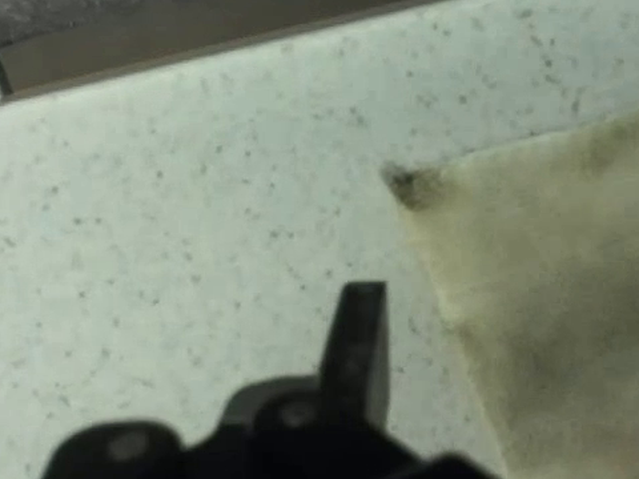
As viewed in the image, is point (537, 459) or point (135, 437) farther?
point (537, 459)

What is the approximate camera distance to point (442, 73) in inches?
9.48

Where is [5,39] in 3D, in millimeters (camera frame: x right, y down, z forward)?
(-367, -240, 1215)

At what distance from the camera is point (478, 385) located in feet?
0.874

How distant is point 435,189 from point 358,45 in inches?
1.63

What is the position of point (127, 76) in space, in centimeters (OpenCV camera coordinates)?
(-4.8, -4.2, 25.6)

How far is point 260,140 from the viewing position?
0.254 meters

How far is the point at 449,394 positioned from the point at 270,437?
0.163 meters

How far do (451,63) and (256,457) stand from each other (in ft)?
0.484

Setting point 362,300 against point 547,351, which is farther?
point 547,351

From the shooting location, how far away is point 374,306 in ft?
0.479

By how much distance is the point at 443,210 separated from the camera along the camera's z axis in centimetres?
25.1

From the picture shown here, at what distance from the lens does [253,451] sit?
0.379 feet

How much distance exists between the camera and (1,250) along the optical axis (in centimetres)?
27.5

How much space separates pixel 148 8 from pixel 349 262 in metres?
0.986

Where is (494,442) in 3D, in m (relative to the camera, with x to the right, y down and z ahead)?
(0.050, 0.057, 0.275)

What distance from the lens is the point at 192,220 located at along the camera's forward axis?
0.264m

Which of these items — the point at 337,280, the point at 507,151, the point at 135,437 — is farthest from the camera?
the point at 337,280

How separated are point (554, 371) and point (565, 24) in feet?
0.307

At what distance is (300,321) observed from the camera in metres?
0.271

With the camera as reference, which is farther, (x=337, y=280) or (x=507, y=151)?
(x=337, y=280)

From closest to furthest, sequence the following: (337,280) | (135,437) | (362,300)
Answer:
(135,437)
(362,300)
(337,280)
